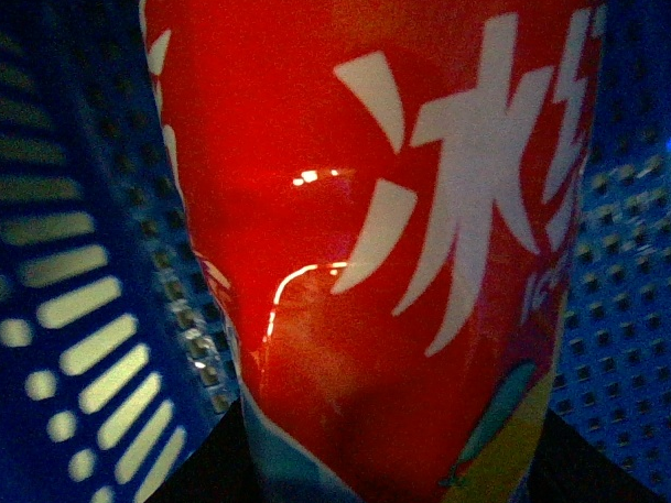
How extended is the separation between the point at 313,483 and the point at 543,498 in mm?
36

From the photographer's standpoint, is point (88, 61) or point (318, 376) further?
point (88, 61)

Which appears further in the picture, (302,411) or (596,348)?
(596,348)

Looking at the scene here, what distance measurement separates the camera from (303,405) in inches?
2.45

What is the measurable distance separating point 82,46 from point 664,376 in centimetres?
31.2

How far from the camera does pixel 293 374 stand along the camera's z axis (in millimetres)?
62

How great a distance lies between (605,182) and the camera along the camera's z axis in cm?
20.4

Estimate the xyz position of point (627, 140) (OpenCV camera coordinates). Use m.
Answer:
(0.137, -0.052, 0.202)

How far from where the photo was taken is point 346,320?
0.200 feet

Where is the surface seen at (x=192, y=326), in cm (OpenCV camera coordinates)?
(-6.5, 3.4, 19.9)

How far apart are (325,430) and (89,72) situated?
182mm

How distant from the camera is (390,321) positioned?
0.061 meters

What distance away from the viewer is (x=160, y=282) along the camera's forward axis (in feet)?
0.636

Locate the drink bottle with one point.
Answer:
[365,264]

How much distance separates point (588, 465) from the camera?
6.5 centimetres

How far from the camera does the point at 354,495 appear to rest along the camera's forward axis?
6.3cm

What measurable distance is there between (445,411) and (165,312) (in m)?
0.161
